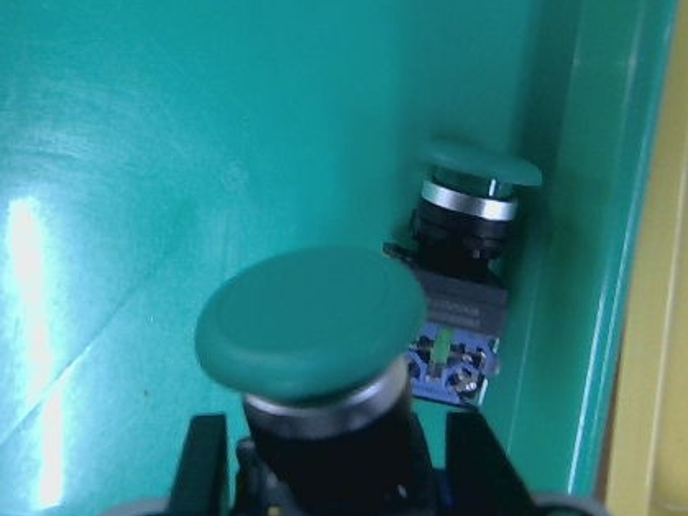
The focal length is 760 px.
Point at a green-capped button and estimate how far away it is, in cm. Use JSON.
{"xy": [311, 322], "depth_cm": 12.3}
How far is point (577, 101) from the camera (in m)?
0.246
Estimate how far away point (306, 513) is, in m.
0.115
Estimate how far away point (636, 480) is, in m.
0.240
